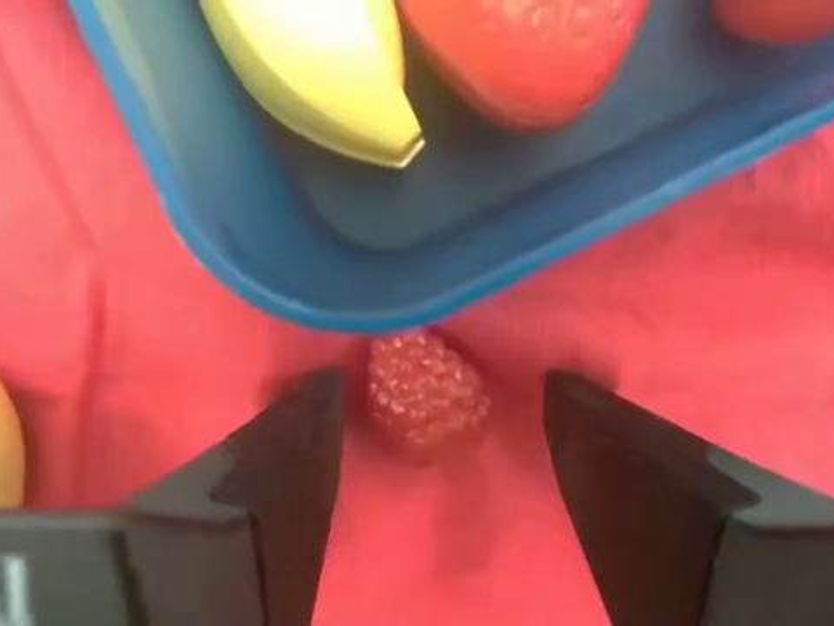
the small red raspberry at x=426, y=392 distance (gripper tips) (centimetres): 0.4
